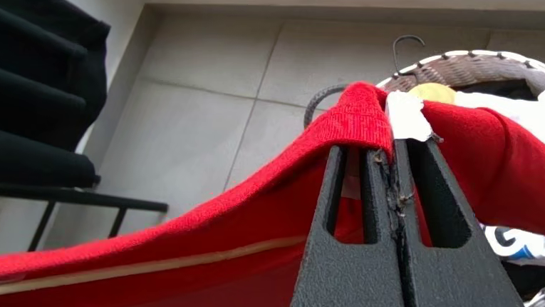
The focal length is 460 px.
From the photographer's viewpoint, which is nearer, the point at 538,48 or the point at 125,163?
the point at 538,48

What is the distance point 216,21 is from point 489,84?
3.588 ft

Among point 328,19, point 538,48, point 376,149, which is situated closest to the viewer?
point 376,149

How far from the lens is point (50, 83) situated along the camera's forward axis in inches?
30.32

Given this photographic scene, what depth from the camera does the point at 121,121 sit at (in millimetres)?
1717

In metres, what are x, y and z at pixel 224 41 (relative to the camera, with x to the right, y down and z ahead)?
(-0.148, -0.359, 1.493)

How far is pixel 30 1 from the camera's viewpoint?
796mm

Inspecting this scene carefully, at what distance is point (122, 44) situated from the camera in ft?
5.410

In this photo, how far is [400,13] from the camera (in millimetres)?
1049

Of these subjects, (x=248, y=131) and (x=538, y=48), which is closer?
(x=538, y=48)

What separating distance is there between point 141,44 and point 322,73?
31.11 inches

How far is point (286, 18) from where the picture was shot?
1348 mm

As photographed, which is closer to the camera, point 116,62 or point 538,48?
point 538,48

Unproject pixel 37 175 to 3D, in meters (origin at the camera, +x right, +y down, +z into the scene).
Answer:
(-0.334, 0.029, 0.723)

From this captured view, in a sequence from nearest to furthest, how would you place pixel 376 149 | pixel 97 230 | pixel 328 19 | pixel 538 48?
1. pixel 376 149
2. pixel 538 48
3. pixel 328 19
4. pixel 97 230

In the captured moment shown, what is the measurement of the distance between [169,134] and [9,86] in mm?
842

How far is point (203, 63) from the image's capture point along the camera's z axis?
60.21 inches

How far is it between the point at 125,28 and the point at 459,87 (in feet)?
4.215

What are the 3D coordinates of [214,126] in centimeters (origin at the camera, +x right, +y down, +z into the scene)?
(-16.9, -8.3, 142.3)

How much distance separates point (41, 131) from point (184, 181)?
697 mm

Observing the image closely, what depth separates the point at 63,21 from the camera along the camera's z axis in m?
0.825

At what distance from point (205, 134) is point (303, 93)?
35.7 cm

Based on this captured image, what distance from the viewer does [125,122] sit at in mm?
1706
